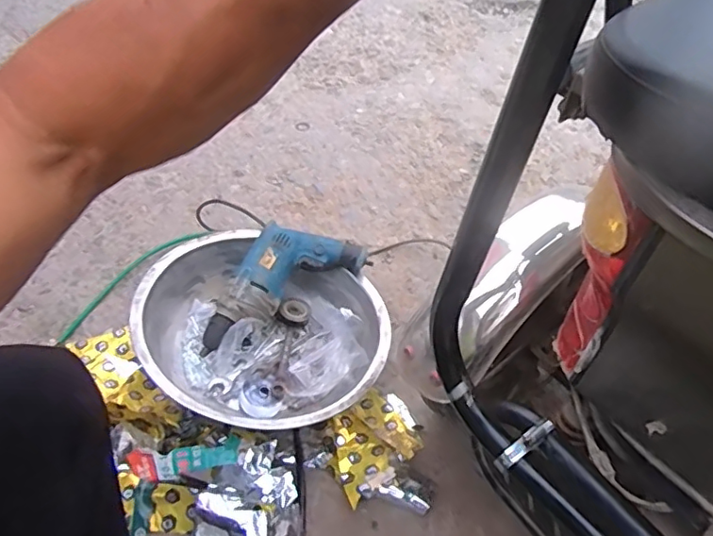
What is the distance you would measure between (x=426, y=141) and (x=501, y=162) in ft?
3.563

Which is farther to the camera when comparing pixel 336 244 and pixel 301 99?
pixel 301 99

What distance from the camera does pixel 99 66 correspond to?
0.267 meters

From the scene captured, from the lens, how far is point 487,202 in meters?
0.390

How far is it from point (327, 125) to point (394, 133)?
170mm

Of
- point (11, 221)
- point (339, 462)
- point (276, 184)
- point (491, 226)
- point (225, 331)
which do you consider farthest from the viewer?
point (276, 184)

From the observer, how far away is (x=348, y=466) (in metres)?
0.786

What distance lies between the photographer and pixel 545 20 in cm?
31.2

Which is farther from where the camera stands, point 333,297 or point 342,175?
point 342,175

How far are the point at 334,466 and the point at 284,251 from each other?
1.124 feet

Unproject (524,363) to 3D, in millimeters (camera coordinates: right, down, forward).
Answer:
(223, 127, 747)

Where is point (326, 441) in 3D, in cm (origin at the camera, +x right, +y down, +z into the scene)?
(-4.4, 25.5, 82.9)

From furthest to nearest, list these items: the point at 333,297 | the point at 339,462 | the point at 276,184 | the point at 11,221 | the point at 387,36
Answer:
the point at 387,36, the point at 276,184, the point at 333,297, the point at 339,462, the point at 11,221

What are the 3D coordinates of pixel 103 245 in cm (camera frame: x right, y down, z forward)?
(-49.5, -4.3, 110.2)

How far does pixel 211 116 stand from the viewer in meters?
0.308

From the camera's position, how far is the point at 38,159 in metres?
0.279

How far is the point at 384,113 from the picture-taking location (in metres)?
1.478

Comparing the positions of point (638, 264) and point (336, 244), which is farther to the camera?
point (336, 244)

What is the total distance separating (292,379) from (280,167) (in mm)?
588

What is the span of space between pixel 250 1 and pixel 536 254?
506mm

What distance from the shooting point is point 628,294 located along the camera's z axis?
436 millimetres

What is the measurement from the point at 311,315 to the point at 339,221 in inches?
11.52

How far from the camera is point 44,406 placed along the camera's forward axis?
1.420ft
